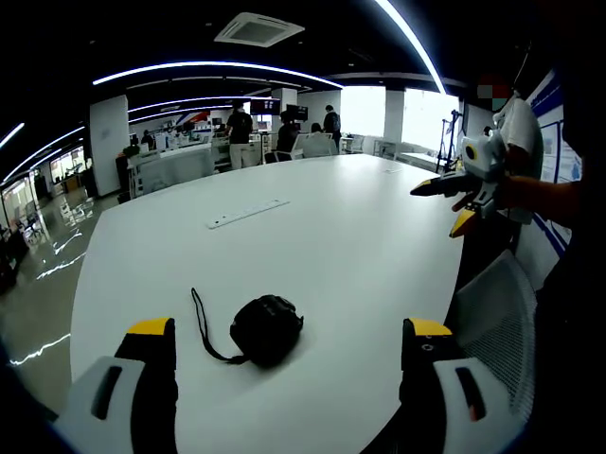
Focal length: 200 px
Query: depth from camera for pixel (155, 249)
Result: Its depth is about 16.9 in.
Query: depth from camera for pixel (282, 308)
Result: Its depth is about 8.7 in.
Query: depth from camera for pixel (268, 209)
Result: Its depth is about 25.4 in.
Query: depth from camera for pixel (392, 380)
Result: Its depth is about 7.5 in.
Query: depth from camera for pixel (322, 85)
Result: Its depth is about 220.0 in.
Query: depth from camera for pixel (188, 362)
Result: Its depth is about 8.0 in.
